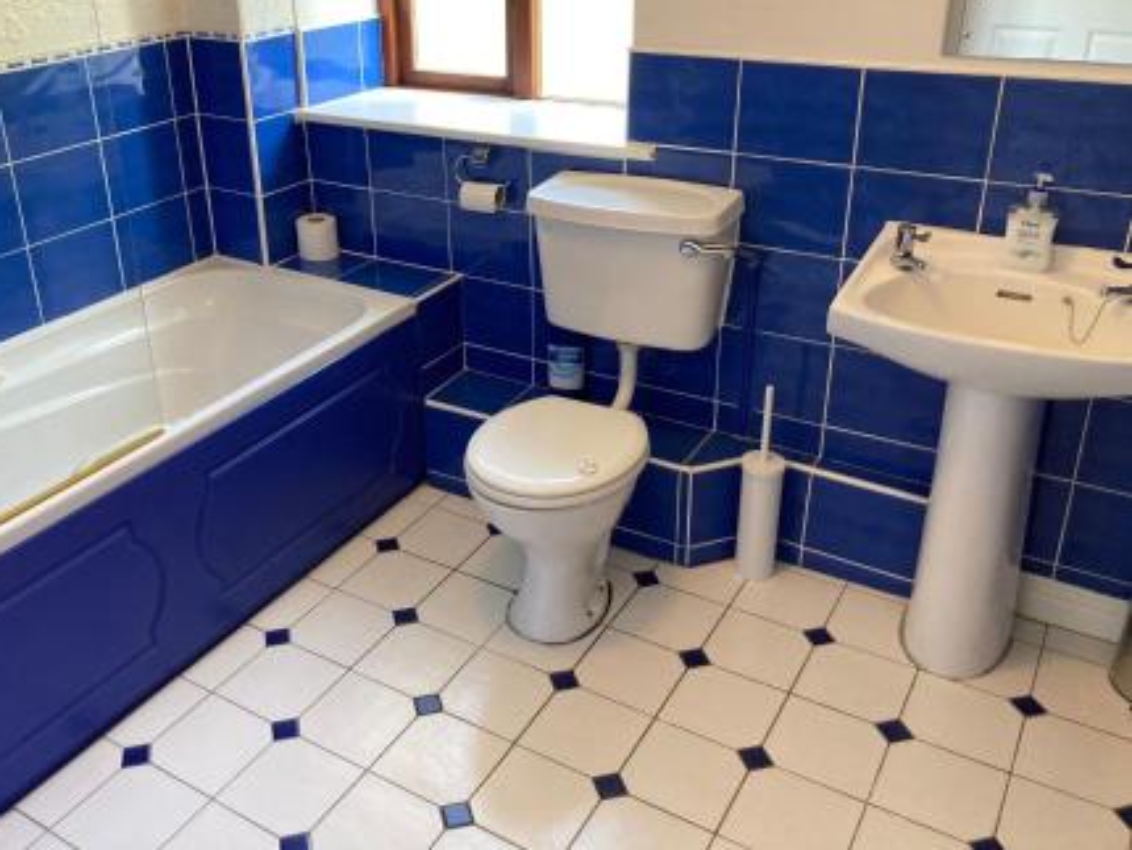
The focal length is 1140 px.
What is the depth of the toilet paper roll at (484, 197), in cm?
280.7
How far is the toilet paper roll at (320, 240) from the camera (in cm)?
310.4
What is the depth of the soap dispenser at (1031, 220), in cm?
210.2
